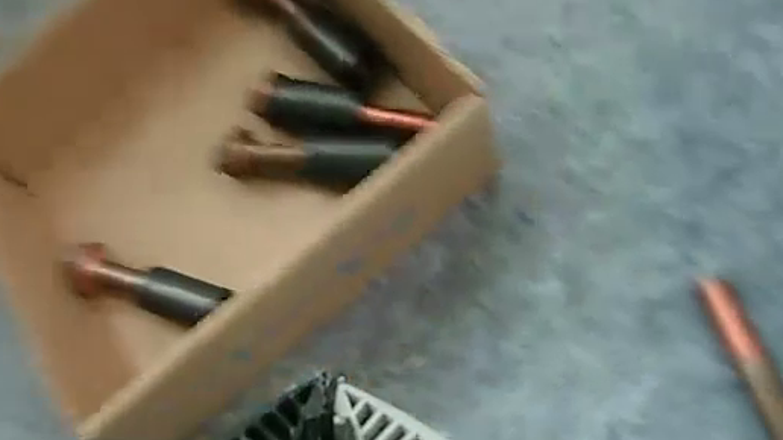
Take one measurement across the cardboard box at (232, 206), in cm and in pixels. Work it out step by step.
True size: about 14.8 cm
Edge pixels: (65, 14), (328, 316)
Size in the image = sqrt((328 - 65)^2 + (316 - 14)^2) = 400 px
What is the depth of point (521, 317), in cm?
22.3
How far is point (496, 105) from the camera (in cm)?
24.5
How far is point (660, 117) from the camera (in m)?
0.226
